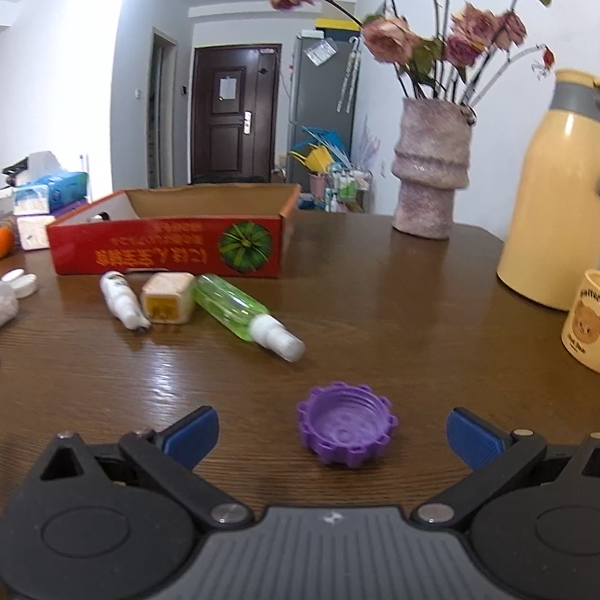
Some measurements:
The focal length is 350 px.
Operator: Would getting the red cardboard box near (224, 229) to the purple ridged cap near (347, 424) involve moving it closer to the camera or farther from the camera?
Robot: closer
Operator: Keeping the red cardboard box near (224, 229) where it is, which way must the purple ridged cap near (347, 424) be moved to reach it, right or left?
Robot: left
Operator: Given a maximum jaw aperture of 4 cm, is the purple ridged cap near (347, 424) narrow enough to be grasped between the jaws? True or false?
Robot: false
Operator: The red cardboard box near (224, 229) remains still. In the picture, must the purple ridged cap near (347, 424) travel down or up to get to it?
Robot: up
